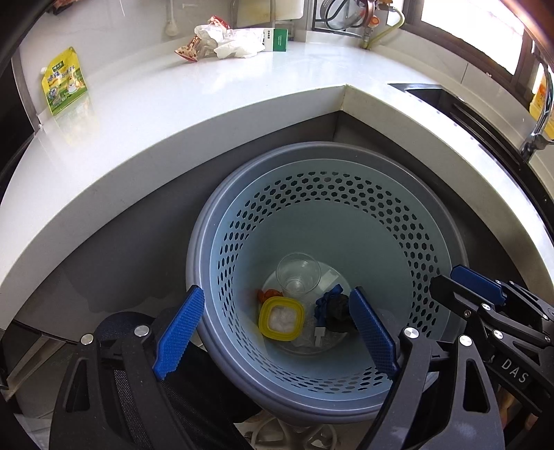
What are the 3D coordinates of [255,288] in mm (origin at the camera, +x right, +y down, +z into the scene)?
(-37, 99, 358)

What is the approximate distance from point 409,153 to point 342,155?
80 mm

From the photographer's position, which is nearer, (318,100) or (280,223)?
(318,100)

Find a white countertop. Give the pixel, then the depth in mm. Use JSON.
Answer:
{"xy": [194, 103], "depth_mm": 147}

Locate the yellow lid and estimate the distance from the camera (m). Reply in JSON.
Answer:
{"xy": [281, 318], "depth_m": 0.339}

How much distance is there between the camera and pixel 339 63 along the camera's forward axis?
258 millimetres

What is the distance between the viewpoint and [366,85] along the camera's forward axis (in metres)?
0.20

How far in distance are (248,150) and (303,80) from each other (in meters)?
0.10

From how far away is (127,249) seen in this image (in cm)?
15.7

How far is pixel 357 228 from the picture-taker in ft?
1.00

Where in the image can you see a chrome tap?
(538,138)

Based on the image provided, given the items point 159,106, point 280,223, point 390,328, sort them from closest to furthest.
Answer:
1. point 390,328
2. point 159,106
3. point 280,223

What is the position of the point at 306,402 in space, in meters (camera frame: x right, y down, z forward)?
(0.019, 0.112, 0.105)

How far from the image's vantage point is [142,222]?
15.4 centimetres

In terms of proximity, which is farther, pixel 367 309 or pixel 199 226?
pixel 199 226

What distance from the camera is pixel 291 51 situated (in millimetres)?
300

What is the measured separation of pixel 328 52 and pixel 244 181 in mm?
385

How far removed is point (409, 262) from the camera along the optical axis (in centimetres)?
24.3

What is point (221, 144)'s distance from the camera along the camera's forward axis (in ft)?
0.51

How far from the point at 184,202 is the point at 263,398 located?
16.9cm

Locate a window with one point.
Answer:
(464,27)
